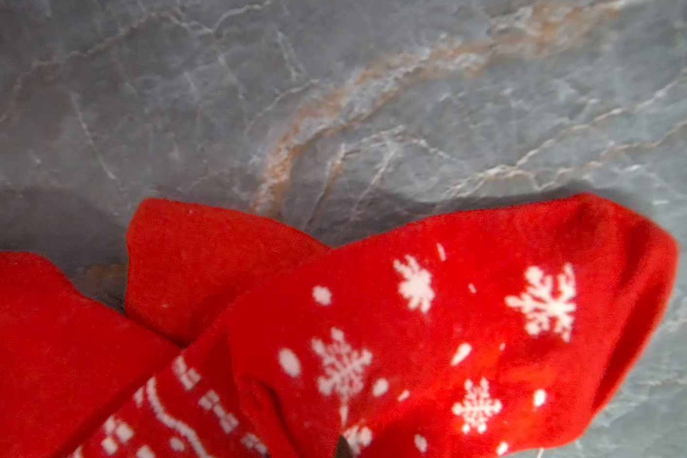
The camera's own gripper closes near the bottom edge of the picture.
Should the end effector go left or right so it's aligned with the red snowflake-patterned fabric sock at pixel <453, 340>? right
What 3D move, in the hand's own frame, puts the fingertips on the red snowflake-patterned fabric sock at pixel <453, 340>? right 4.1 cm, up 3.3 cm, forward 0.8 cm
